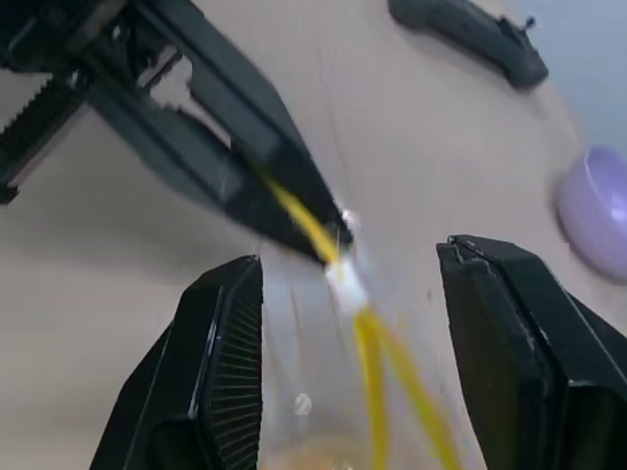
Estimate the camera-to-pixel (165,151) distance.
13.3 cm.
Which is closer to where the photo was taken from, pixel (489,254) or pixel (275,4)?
Pixel (489,254).
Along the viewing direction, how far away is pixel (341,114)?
37.0 cm.
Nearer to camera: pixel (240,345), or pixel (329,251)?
Pixel (240,345).
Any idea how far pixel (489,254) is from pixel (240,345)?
4.0 cm.
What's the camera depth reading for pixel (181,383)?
6.5 cm.
